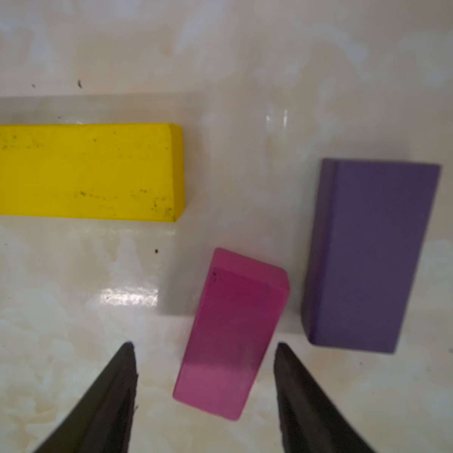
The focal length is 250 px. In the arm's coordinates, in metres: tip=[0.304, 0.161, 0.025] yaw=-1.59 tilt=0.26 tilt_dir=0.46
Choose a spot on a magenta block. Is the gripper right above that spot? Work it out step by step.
Magenta block: pixel (231, 330)
Going straight down, the gripper lands at: (212, 362)
Offset right in the picture ≈ 0.007 m
Offset up in the picture ≈ 0.014 m
Picture right, in the arm's axes = (cos(yaw), sin(yaw)) = (cos(-1.59), sin(-1.59)) = (-0.019, -1.000)
Picture up, in the arm's axes = (-sin(yaw), cos(yaw)) = (1.000, -0.019)
Move = offset right · picture right + offset up · picture up = 0.007 · (-0.019, -1.000) + 0.014 · (1.000, -0.019) = (0.014, -0.007) m
New position = tip + move = (0.304, 0.161) + (0.014, -0.007) = (0.318, 0.154) m
Distance to move = √(0.014² + (-0.007)²) = 0.016 m
Lined up (within 0.02 m)? 0.016 < 0.02, so yes
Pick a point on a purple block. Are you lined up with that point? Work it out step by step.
Purple block: pixel (365, 251)
Going straight down, the gripper lands at: (212, 362)
Offset right in the picture ≈ 0.049 m
Offset up in the picture ≈ 0.044 m
Picture right, in the arm's axes = (cos(yaw), sin(yaw)) = (cos(-1.59), sin(-1.59)) = (-0.019, -1.000)
Picture up, in the arm's axes = (-sin(yaw), cos(yaw)) = (1.000, -0.019)
Move = offset right · picture right + offset up · picture up = 0.049 · (-0.019, -1.000) + 0.044 · (1.000, -0.019) = (0.043, -0.050) m
New position = tip + move = (0.304, 0.161) + (0.043, -0.050) = (0.347, 0.111) m
Distance to move = √(0.043² + (-0.050)²) = 0.066 m
Lined up (within 0.02 m)? 0.066 ≥ 0.02, so no
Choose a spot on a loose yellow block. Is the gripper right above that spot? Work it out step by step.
Loose yellow block: pixel (56, 172)
Going straight down, the gripper lands at: (212, 362)
Offset right in the picture ≈ -0.057 m
Offset up in the picture ≈ 0.066 m
Picture right, in the arm's axes = (cos(yaw), sin(yaw)) = (cos(-1.59), sin(-1.59)) = (-0.019, -1.000)
Picture up, in the arm's axes = (-sin(yaw), cos(yaw)) = (1.000, -0.019)
Move = offset right · picture right + offset up · picture up = -0.057 · (-0.019, -1.000) + 0.066 · (1.000, -0.019) = (0.067, 0.056) m
New position = tip + move = (0.304, 0.161) + (0.067, 0.056) = (0.371, 0.217) m
Distance to move = √(0.067² + 0.056²) = 0.087 m
Lined up (within 0.02 m)? 0.087 ≥ 0.02, so no
